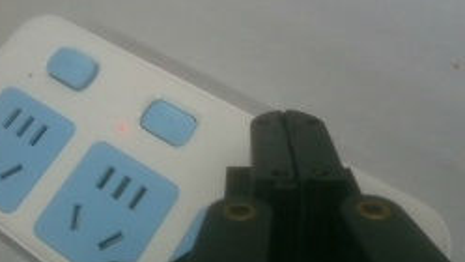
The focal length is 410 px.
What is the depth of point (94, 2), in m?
0.191
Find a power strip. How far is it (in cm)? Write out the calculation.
Location: (79, 145)
Endpoints: (17, 241), (151, 63)
Apparent size = √((151 - 17)² + (241 - 63)²) = 223 px
Actual size ≈ 6.9 cm
Depth = focal length × actual size / apparent size = 410 × 6.9 / 223 = 12.7 cm
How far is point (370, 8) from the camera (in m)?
0.179
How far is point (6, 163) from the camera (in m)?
0.131
